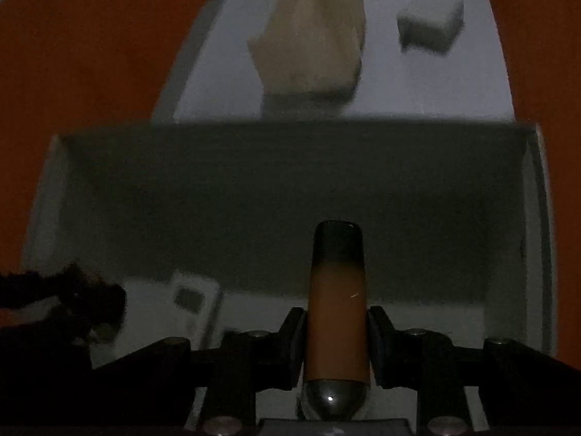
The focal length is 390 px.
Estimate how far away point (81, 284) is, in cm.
19.2
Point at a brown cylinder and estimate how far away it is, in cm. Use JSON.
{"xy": [336, 321], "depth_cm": 11.9}
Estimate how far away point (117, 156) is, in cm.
27.5
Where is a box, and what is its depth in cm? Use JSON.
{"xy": [116, 196], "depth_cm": 32.9}
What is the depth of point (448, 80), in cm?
35.8
